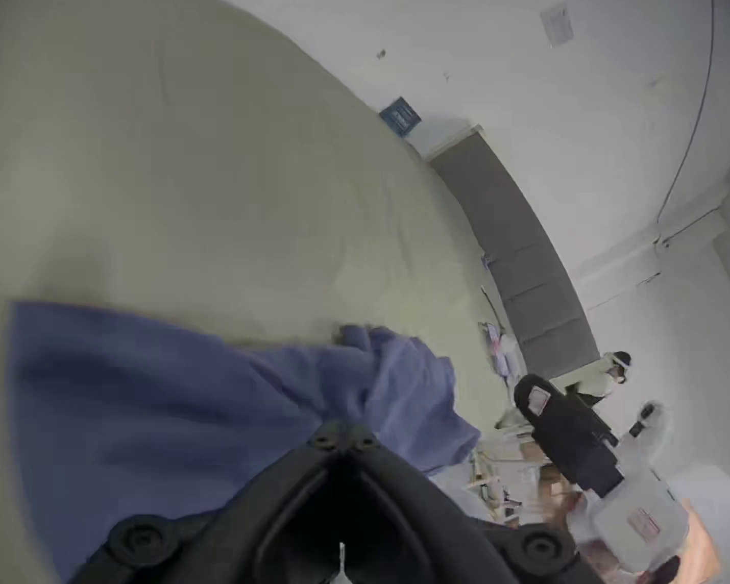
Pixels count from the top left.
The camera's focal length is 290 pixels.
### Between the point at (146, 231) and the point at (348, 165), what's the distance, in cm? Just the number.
38.8

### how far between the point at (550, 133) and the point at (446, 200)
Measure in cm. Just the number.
102.8

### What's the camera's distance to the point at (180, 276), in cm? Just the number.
16.8

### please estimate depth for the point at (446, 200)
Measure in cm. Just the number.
108.1

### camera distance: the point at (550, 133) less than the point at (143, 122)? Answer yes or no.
No.

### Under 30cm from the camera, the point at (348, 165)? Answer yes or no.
No.

